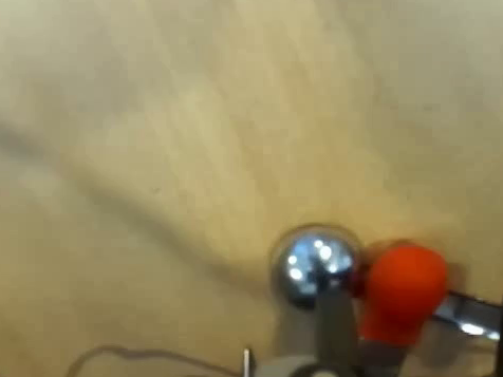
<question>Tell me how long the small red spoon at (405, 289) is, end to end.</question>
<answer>~2.5 cm</answer>
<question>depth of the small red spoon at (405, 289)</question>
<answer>~17.7 cm</answer>
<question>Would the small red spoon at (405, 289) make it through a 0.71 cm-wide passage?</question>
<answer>nope</answer>
